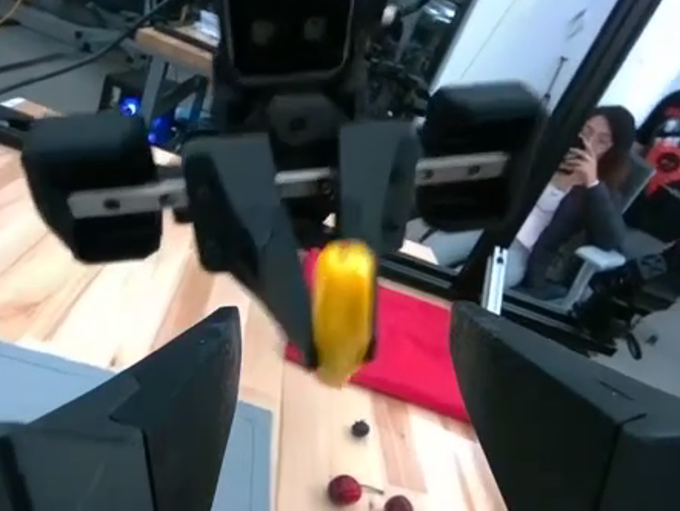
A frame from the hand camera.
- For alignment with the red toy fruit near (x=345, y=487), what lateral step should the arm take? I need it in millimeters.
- right: 25 mm
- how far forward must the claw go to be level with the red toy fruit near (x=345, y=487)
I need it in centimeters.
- 18.7 cm
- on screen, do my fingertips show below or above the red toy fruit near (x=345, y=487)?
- above
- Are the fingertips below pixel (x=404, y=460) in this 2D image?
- no
